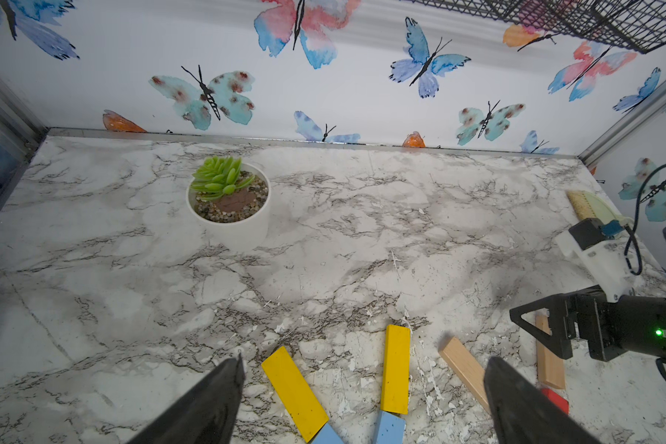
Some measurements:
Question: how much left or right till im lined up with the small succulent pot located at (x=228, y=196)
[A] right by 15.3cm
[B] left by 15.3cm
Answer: B

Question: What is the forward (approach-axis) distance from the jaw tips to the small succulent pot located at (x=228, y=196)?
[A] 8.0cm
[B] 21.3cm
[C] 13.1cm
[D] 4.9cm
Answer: B

